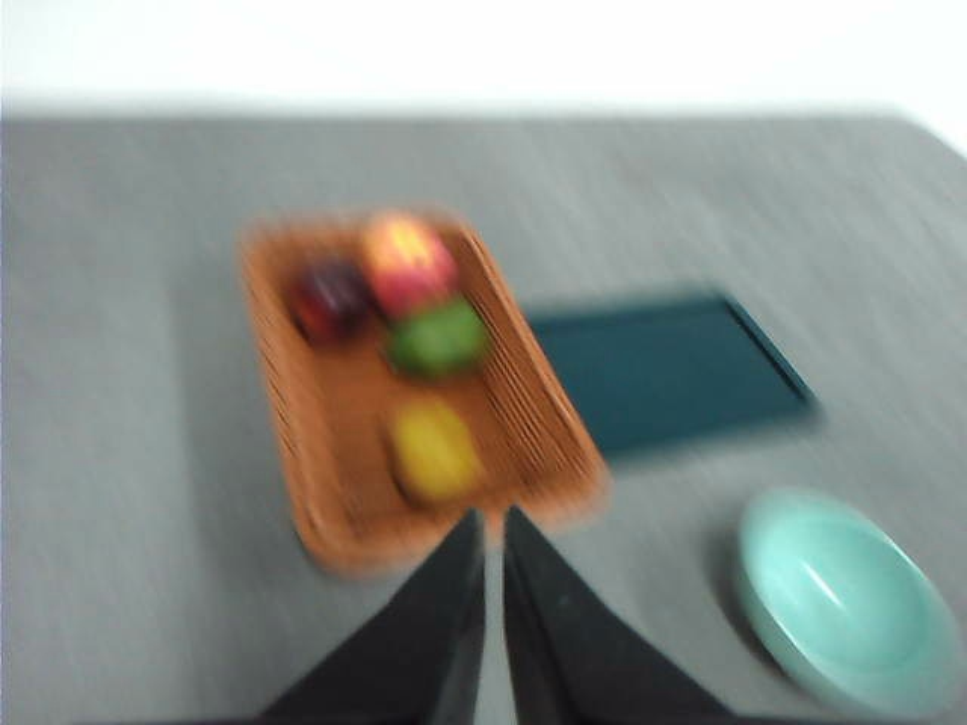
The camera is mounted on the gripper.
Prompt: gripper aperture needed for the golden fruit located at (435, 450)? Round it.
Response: about 2in

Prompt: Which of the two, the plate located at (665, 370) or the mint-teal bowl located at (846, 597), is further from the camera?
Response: the plate

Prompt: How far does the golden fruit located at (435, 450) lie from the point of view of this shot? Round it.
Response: about 17in

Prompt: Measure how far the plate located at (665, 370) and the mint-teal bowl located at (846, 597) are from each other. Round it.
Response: about 9in

